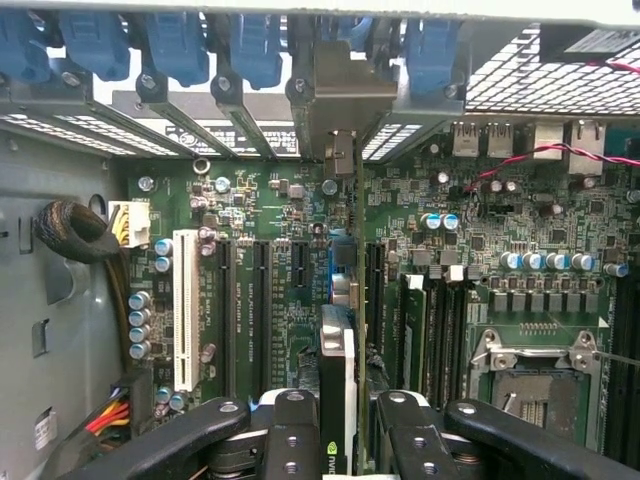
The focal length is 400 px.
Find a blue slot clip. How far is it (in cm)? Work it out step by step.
Pixel: (180, 45)
Edge pixels: (151, 54), (204, 42)
Span in the image = sqrt((204 - 151)^2 + (54 - 42)^2) = 54 px
Real span: about 1.3 cm
Distance from the camera = focal length * real span / span in the image = 400 * 1.3 / 54 = 9.6 cm
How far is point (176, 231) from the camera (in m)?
0.205
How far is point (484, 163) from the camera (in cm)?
21.4
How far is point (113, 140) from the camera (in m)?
0.162
